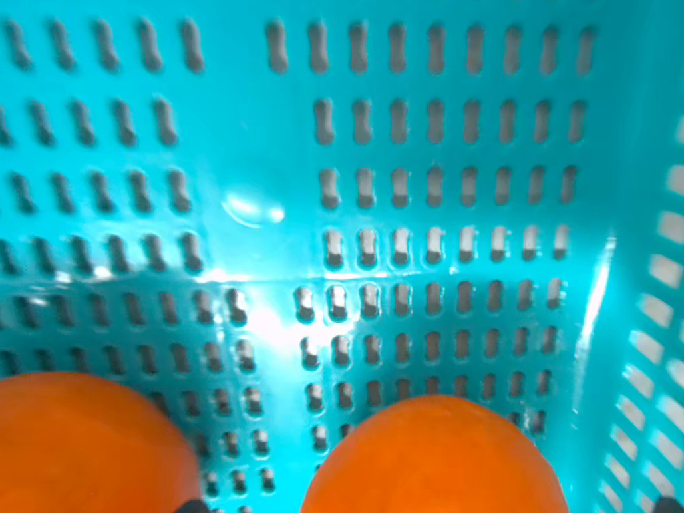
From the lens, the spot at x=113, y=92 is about 0.115 metres away.
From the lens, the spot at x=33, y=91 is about 0.117 metres away.
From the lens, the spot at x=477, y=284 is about 0.124 metres away.
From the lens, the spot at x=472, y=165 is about 0.112 metres away.
